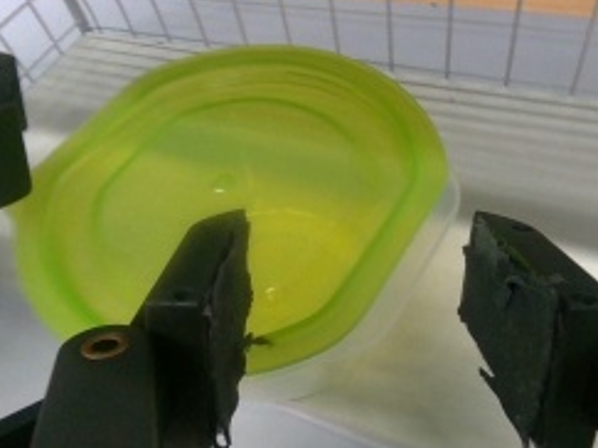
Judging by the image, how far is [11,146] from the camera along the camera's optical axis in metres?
0.121

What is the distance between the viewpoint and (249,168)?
13.0 cm

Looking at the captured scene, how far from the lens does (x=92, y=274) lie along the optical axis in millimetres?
118

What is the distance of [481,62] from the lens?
0.241m

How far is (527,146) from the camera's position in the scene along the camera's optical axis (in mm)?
203

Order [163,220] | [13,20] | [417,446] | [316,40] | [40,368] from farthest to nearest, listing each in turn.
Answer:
[13,20]
[316,40]
[40,368]
[417,446]
[163,220]

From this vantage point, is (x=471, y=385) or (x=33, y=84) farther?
(x=33, y=84)

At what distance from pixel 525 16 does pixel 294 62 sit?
0.177 meters

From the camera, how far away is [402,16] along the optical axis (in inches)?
11.13

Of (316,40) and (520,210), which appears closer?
(520,210)

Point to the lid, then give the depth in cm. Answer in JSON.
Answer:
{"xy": [239, 183], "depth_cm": 12.9}

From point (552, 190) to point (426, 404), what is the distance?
0.090 metres

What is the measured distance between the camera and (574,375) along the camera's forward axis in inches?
2.85

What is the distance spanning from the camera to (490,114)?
21.7 centimetres

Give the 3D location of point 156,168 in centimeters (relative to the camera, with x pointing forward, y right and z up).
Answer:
(13.6, -3.6, 1.4)

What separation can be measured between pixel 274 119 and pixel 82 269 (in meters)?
0.059

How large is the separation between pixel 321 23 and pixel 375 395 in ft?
0.663

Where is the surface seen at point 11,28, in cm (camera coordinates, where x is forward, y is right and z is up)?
(35.6, -19.0, 13.0)
